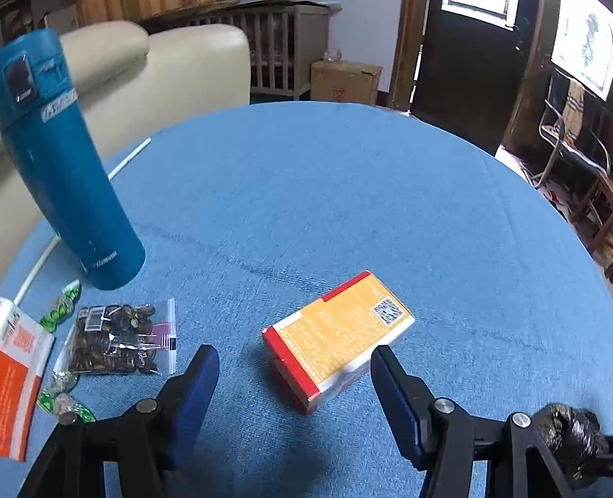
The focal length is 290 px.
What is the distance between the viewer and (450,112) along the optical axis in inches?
67.72

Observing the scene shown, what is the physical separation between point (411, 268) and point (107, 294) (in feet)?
0.925

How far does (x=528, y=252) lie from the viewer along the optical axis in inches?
10.82

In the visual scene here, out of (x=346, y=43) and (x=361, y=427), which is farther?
(x=346, y=43)

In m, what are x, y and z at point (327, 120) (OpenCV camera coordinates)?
(0.038, -0.219, 0.448)

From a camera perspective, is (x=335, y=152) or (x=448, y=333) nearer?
(x=448, y=333)

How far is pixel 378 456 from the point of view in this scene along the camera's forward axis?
0.470 feet

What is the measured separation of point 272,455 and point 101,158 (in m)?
0.492

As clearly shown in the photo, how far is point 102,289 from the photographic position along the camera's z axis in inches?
8.43

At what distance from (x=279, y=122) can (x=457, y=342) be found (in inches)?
16.03

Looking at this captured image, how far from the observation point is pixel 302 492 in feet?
0.415

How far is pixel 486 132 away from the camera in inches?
57.25

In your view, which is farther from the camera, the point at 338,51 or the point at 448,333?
the point at 338,51

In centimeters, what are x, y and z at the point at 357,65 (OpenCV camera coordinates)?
(39.8, -139.4, 179.4)

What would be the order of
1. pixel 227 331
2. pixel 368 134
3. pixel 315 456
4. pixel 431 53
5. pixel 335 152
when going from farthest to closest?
pixel 431 53, pixel 368 134, pixel 335 152, pixel 227 331, pixel 315 456

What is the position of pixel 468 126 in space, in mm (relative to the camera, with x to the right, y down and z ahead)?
(1112, -866, 1590)

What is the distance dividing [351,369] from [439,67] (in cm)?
231.1

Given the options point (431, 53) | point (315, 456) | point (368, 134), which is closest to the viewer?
point (315, 456)

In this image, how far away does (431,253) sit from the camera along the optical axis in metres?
0.261

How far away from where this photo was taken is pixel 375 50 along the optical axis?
1.820 meters

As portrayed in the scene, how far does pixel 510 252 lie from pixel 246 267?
0.959 feet

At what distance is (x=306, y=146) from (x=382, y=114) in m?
0.218

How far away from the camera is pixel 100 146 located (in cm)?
36.2
